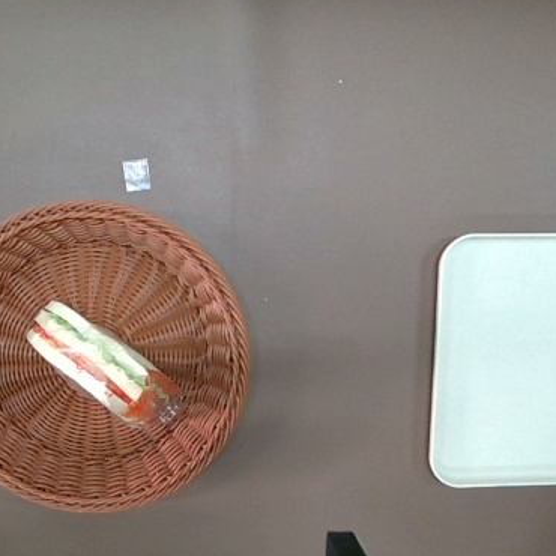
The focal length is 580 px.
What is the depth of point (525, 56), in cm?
55.9
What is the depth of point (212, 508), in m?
0.624
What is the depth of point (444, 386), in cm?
59.9
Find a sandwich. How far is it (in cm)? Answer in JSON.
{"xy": [107, 365], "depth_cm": 49.3}
